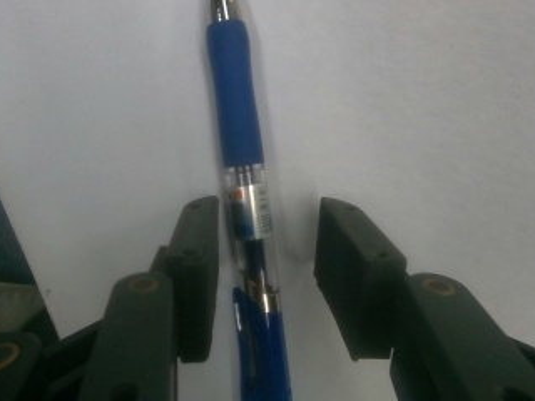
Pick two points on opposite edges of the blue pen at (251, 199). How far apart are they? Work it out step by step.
True span ≈ 1.2 cm
Endpoints: (227, 202), (267, 198)
Apparent span = sqrt((267 - 227)^2 + (202 - 198)^2) = 40 px
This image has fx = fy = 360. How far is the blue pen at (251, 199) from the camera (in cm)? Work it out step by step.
Distance = focal length * true span / apparent span = 360 * 1.2 / 40 = 10.8 cm
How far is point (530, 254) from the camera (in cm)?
11.8
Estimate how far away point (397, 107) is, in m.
0.109
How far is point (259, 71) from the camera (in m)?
0.107
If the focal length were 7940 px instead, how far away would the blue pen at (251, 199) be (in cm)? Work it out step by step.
Distance = focal length * true span / apparent span = 7940 * 1.2 / 40 = 238.2 cm
